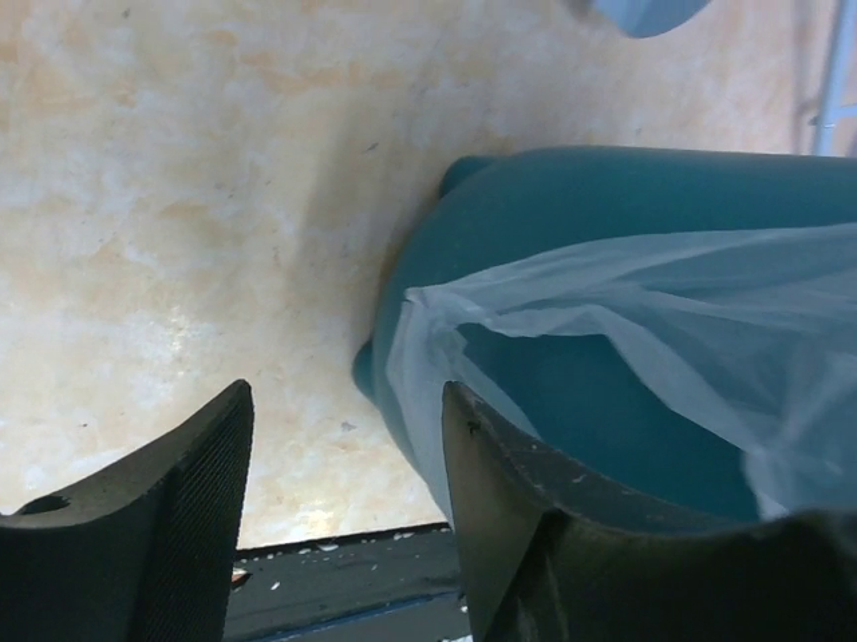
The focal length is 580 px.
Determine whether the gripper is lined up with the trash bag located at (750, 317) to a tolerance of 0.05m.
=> No
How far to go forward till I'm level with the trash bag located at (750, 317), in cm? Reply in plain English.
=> The approach depth from the fingertips to the trash bag located at (750, 317) is about 2.0cm.
